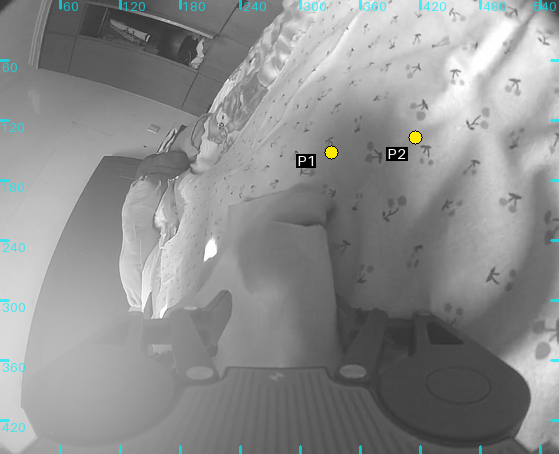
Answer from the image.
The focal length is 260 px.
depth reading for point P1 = 20 centimetres.
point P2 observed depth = 13 centimetres.
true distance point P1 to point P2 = 7 centimetres.
